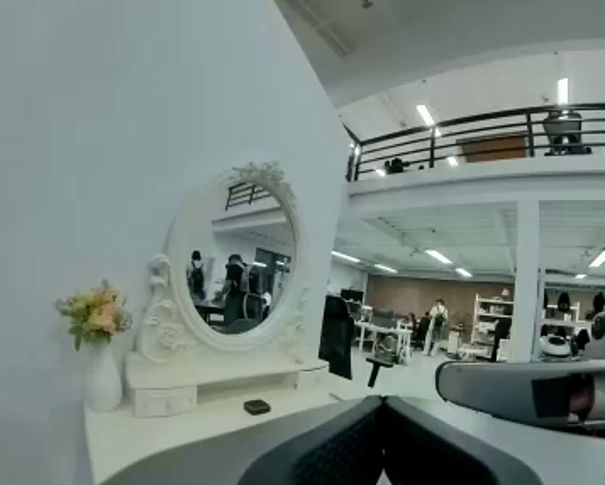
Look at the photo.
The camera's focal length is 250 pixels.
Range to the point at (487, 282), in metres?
Close to 4.792 m.
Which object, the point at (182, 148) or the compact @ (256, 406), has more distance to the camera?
The point at (182, 148) is deeper.
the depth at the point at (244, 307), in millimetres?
Depth: 986 mm.
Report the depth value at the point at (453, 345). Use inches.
About 192.5 in from the camera.
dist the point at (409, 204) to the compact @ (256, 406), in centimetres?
Roughly 290.3 cm in a straight line.
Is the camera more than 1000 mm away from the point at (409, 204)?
Yes
